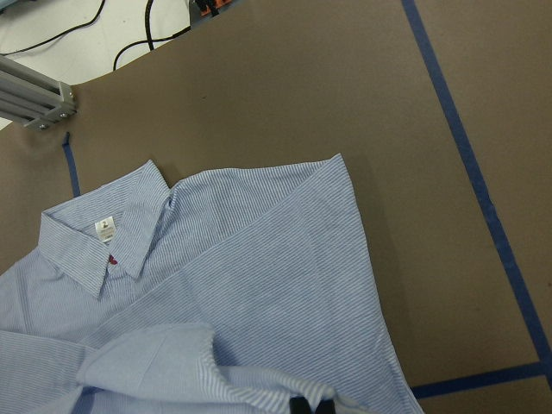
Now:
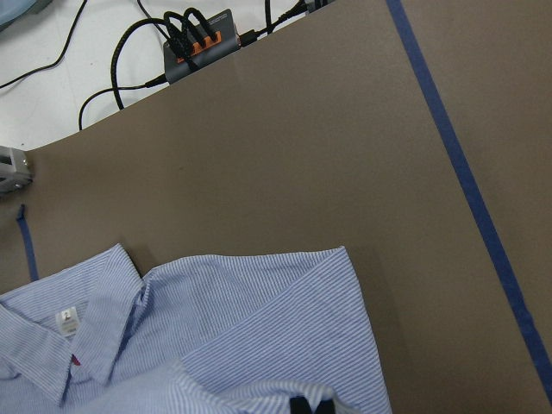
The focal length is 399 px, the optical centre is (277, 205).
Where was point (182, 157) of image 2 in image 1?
[205, 87]
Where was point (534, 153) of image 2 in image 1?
[502, 72]
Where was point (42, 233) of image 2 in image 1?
[84, 156]
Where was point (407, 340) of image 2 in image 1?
[391, 229]
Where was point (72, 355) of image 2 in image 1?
[110, 256]
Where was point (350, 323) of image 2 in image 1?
[344, 214]
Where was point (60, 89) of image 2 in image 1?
[96, 44]
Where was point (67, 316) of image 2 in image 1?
[105, 225]
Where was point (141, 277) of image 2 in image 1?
[170, 187]
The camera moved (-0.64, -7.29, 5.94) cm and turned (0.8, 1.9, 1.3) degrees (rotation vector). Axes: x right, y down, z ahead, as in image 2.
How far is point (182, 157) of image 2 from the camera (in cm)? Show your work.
In image 1: (205, 87)
Lens distortion: small
With the camera's turn undone = (205, 87) rotated by (-0.8, -1.9, -1.3) degrees = (189, 94)
Parallax in y = 94 − 157 = -63 px
Pixels from centre = 94 − 205 = -111 px
Depth = (focal length × move down − pixels from centre × move ahead) / parallax = (399 × (-7.29) − (-111) × 5.94) / (-63) = (-2908.71 − (-659.34)) / (-63) = -2249.37 / (-63) = 35.7 cm
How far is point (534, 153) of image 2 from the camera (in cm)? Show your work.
In image 1: (502, 72)
Lens distortion: small
With the camera's turn undone = (502, 72) rotated by (-0.8, -1.9, -1.3) degrees = (481, 76)
Parallax in y = 76 − 153 = -77 px
Pixels from centre = 76 − 205 = -129 px
Depth = (focal length × move down − pixels from centre × move ahead) / parallax = (399 × (-7.29) − (-129) × 5.94) / (-77) = (-2908.71 − (-766.26)) / (-77) = -2142.45 / (-77) = 27.8 cm
